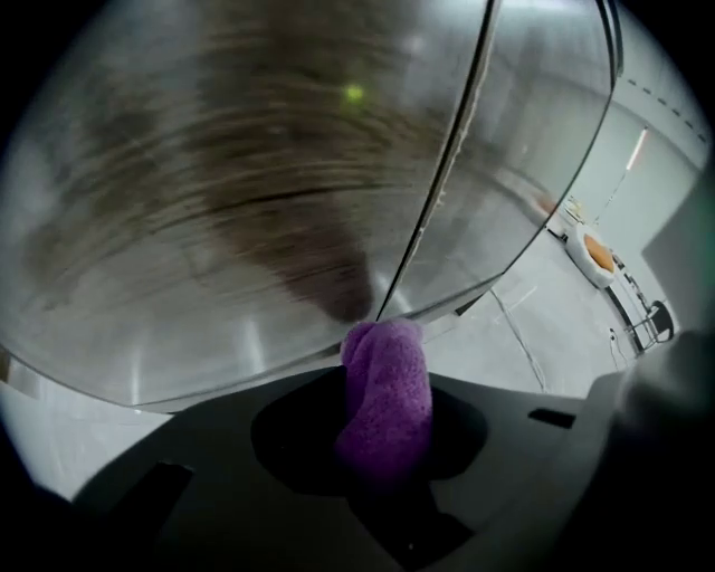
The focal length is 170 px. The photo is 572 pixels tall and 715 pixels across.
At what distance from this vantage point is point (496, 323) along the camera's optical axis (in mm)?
516

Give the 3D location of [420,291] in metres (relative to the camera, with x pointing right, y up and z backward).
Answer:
(0.061, -0.006, -0.168)

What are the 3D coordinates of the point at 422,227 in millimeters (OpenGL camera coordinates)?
(36, 34, -94)

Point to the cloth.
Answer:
(385, 381)

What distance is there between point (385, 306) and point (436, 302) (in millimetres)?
109

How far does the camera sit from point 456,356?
436 mm

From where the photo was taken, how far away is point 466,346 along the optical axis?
0.46 metres

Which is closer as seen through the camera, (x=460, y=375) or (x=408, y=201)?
(x=408, y=201)

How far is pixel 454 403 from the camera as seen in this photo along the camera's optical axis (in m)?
0.06

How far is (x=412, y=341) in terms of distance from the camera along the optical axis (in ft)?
0.29

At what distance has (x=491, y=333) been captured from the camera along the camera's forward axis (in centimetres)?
49.0

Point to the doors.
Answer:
(258,189)

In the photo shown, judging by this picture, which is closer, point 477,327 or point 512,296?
point 477,327

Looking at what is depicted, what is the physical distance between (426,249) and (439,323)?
45.3cm

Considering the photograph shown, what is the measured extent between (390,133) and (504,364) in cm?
66.6

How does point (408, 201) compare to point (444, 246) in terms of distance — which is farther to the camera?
point (444, 246)

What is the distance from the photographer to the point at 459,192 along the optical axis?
3.25 inches

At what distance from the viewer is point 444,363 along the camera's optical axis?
42.4 cm

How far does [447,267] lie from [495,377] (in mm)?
508
